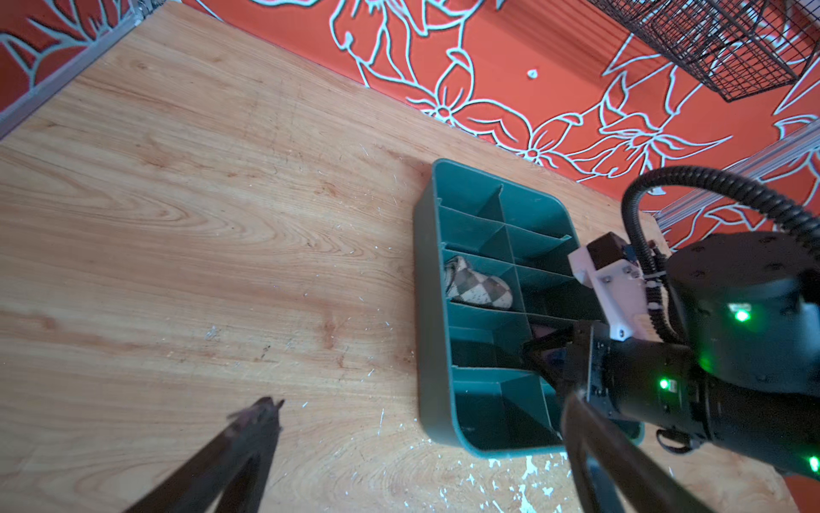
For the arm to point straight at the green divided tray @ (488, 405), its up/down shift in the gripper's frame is 214 millimetres down.
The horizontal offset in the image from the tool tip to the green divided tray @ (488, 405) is 86 millimetres to the right.
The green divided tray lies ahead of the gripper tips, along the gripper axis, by 159 millimetres.
